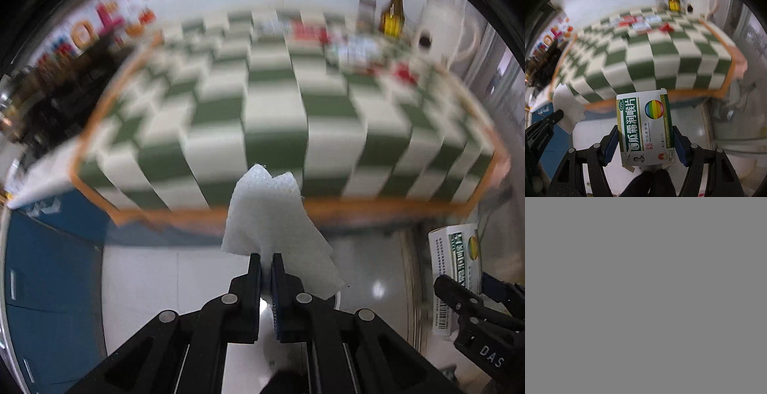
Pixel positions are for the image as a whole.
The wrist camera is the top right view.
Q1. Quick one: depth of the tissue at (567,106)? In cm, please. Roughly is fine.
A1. The depth is 16 centimetres.

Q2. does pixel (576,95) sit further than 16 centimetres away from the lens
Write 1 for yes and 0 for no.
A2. 1

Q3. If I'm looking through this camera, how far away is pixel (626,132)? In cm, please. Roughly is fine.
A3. 11 centimetres from the camera.

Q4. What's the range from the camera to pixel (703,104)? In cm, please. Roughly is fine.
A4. Somewhere near 88 centimetres.

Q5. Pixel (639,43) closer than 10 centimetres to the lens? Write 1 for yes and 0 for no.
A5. 0

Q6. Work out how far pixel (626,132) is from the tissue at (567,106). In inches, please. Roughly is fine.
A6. It's about 6 inches.

